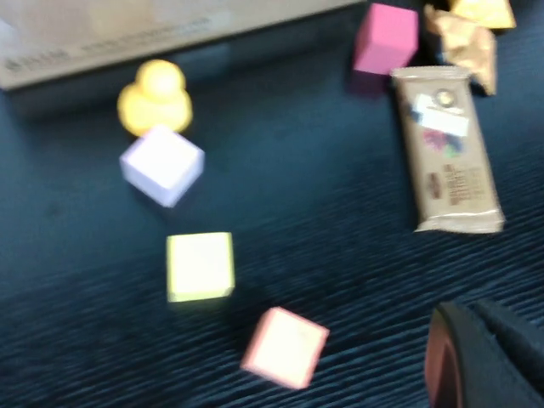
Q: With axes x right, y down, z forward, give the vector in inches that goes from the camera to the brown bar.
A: (5.3, -1.9, 15.5)
